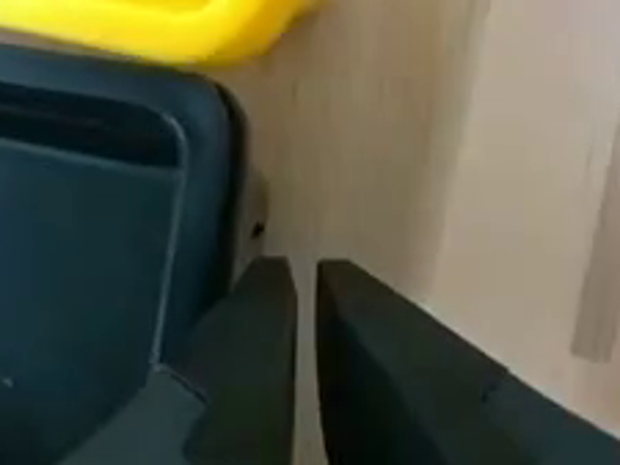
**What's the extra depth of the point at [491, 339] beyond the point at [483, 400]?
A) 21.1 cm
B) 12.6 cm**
A

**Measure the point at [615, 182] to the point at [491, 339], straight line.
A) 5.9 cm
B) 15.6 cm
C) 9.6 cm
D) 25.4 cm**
A

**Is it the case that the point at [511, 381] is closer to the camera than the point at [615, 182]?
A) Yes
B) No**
A

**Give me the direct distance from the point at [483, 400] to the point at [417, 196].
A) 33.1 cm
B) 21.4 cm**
B

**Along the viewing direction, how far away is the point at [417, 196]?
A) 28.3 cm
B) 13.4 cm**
A

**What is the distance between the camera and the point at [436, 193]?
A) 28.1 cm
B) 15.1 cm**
A

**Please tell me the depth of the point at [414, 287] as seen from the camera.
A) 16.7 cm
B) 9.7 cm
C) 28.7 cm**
C

